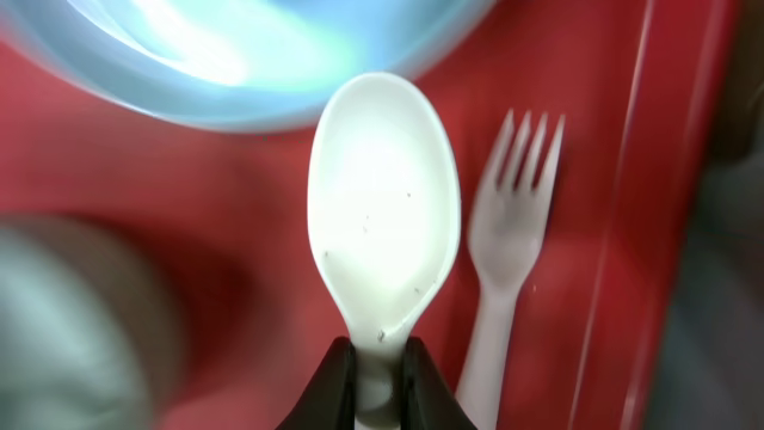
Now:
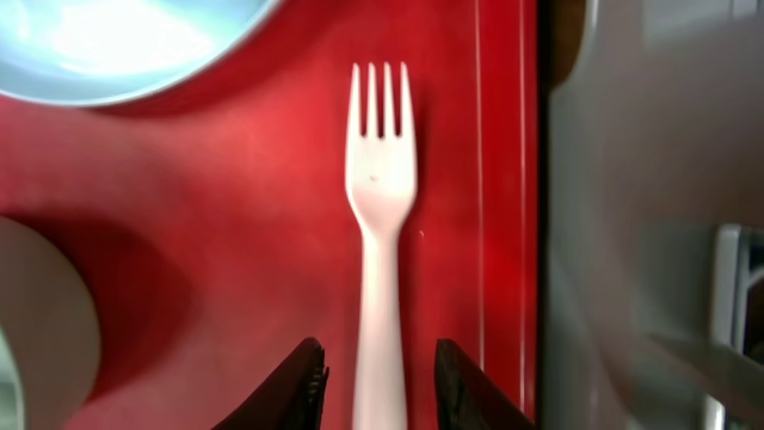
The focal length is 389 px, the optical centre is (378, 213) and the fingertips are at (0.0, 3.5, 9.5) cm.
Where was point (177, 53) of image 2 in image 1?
[316, 74]
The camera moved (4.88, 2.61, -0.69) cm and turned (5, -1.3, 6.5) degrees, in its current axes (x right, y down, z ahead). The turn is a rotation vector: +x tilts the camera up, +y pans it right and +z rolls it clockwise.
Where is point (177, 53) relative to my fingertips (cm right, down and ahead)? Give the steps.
Match in image 1: (316, 74)
Lens distortion: small
Without the rotation = (316, 74) rotated by (-5, 1.3, -6.5) degrees = (314, 119)
Parallax in x = 314 - 177 = 137 px
Pixels from centre = 314 - 378 = -64 px
Depth = (focal length * move right - pixels from centre * move ahead) / parallax = (389 * 4.88 - (-64) * (-0.69)) / 137 = (1898.32 - 44.16) / 137 = 1854.16 / 137 = 13.5 cm
Right of the camera = (x - centre x) * depth / focal length = (177 - 378) * 13.5 / 389 = -7.0 cm
Down from the camera = (y - centre y) * depth / focal length = (53 - 213) * 13.5 / 389 = -5.6 cm
From the fingertips = (right, down, depth) - fingertips = (-7.0, -5.6, 13.5) - (0.0, 3.5, 9.5) = (-7.0, -9.1, 4.0) cm
Between the fingers? no
